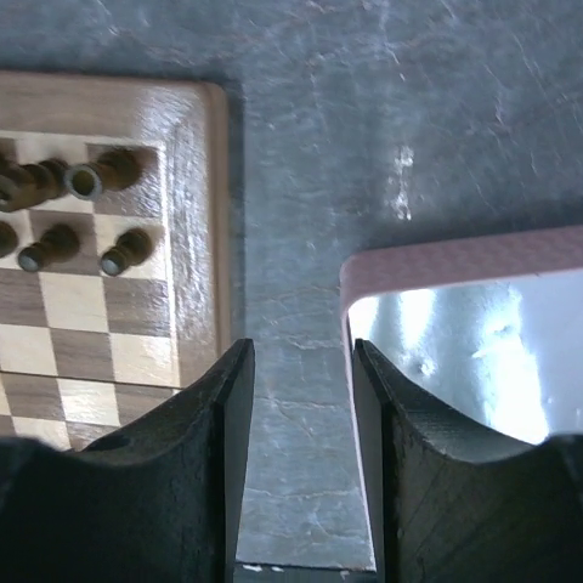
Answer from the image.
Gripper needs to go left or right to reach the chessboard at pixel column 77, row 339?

Going by the photo, left.

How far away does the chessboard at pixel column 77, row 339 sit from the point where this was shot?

It's about 0.234 metres away.

